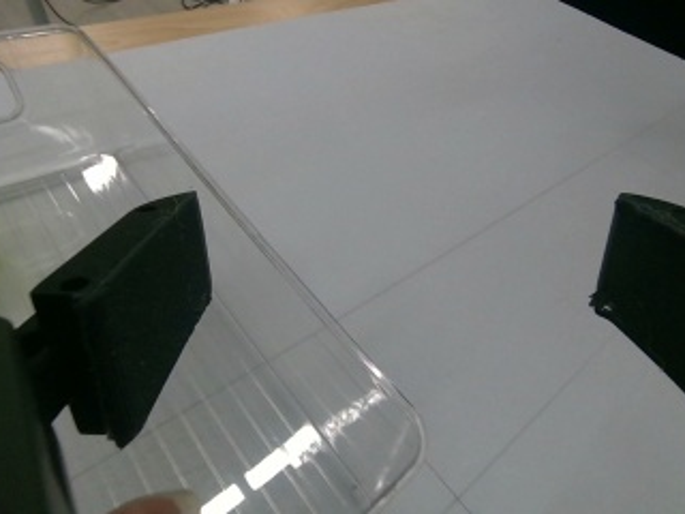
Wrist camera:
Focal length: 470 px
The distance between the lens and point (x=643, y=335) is 3.2 in.
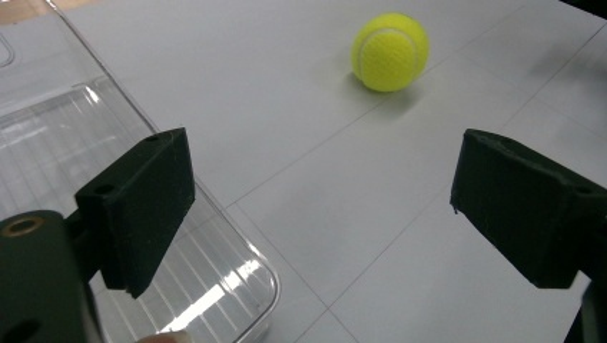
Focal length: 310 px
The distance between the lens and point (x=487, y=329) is 7.3 in.
